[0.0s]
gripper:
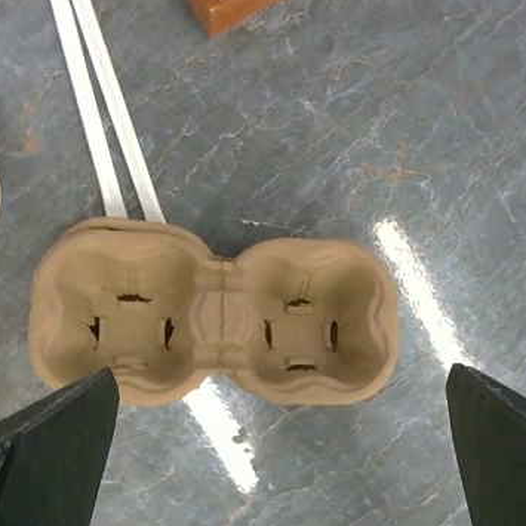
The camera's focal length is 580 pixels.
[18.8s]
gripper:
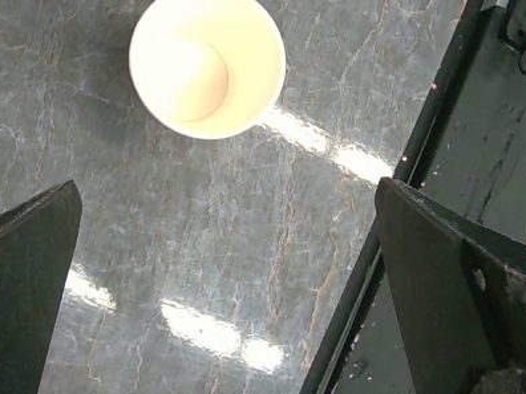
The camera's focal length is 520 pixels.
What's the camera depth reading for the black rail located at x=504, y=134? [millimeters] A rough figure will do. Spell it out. four hundred forty-two millimetres
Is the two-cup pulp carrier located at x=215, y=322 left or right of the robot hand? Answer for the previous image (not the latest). left
